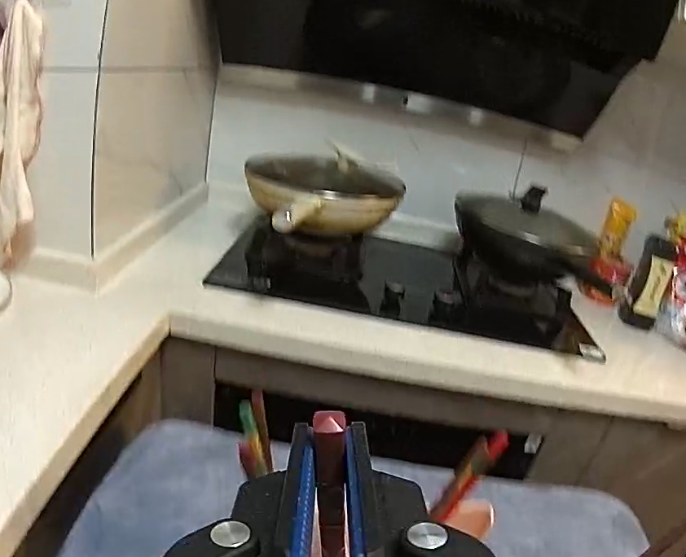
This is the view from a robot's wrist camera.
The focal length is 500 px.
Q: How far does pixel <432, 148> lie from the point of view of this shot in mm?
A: about 1206 millimeters
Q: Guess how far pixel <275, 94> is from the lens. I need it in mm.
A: about 1178 millimeters
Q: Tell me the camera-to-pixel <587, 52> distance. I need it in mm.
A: about 887 millimeters
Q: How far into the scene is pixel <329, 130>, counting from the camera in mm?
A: about 1208 millimeters
